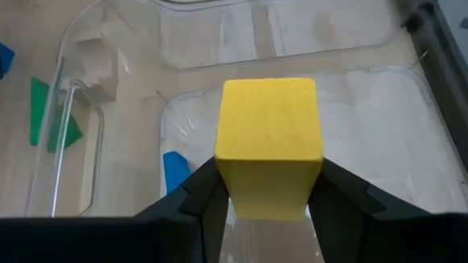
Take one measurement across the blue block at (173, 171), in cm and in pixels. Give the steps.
Physical size ≈ 1.7 cm
Opposite edges: (164, 173), (189, 169)
Size in pixels = √((189 - 164)² + (173 - 169)²) = 25 px
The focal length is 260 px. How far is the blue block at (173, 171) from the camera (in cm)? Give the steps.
Depth = focal length × physical size / size in pixels = 260 × 1.7 / 25 = 17.7 cm
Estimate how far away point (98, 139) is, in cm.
22.8
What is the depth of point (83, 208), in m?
0.21
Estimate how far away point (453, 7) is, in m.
0.21
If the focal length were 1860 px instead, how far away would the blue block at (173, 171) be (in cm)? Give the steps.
Depth = focal length × physical size / size in pixels = 1860 × 1.7 / 25 = 126.5 cm
